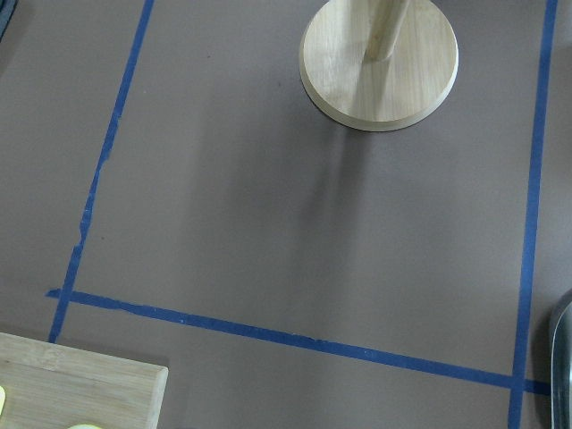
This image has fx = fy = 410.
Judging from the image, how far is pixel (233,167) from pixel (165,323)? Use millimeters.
I get 154 mm.
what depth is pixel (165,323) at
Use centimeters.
Looks like 36.6 cm.
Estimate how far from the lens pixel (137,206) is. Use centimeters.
39.0 cm or so.
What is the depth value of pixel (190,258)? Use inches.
Approximately 14.8 in.
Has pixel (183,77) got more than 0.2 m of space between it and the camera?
Yes
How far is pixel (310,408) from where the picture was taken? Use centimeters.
It's roughly 34.5 cm from the lens.
